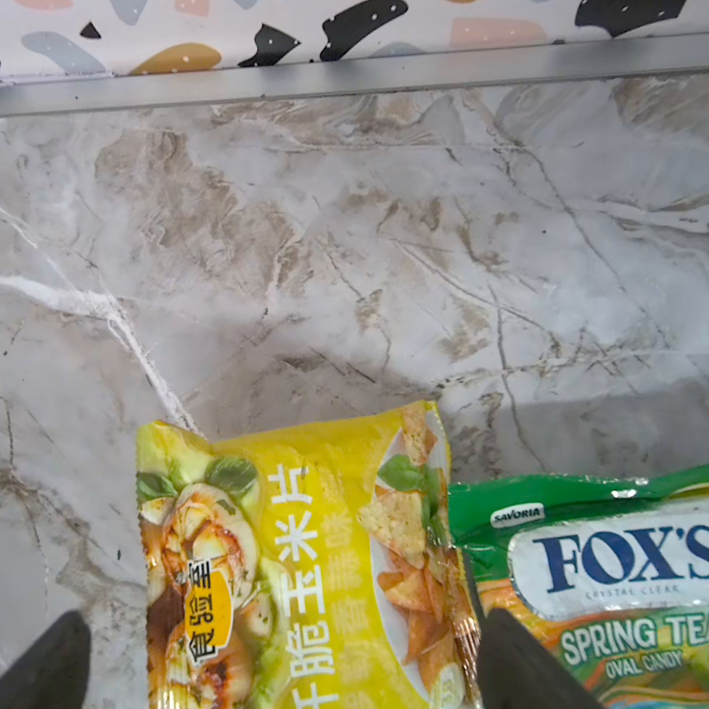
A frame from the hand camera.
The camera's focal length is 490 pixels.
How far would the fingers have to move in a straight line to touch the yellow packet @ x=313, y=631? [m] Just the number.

0.098

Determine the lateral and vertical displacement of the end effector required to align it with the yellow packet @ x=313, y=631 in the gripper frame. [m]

right by 0.012 / down by 0.079

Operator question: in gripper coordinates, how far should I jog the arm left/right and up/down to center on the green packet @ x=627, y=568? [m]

right by 0.141 / down by 0.073

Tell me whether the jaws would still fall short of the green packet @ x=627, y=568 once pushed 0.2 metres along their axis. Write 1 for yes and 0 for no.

0

